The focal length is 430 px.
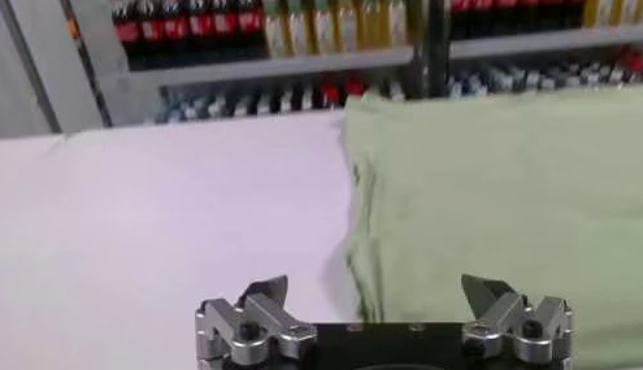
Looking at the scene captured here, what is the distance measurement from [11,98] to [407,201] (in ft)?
7.070

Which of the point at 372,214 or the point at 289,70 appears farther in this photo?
the point at 289,70

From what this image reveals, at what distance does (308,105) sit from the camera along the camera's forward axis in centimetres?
136.7

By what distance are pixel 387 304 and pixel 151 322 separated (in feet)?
0.568

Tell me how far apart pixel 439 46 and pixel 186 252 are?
3.323ft

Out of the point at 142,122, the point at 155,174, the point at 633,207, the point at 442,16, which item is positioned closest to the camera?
the point at 633,207

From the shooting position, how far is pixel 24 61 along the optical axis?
1.885 meters

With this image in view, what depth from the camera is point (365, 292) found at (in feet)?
1.039

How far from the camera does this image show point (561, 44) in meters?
1.234

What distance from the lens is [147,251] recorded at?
393mm

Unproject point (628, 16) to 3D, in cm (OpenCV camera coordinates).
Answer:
(92.2, -50.8, 121.2)

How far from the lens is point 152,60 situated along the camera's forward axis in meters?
1.316

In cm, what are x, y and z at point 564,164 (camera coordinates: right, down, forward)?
(26.1, -2.2, 44.1)

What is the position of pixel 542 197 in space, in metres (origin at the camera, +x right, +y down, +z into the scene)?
(0.211, 0.012, 0.395)

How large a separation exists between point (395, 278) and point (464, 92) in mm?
1174

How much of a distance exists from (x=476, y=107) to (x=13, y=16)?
6.556 ft

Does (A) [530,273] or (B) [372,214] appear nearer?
(A) [530,273]

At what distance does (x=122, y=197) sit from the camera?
1.566 feet

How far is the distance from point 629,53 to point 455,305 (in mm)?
1508

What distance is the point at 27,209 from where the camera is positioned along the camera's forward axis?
0.476 metres

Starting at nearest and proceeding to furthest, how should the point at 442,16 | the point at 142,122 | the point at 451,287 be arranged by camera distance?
the point at 451,287 → the point at 442,16 → the point at 142,122

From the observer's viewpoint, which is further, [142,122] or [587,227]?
[142,122]

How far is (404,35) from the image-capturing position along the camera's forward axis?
1253mm
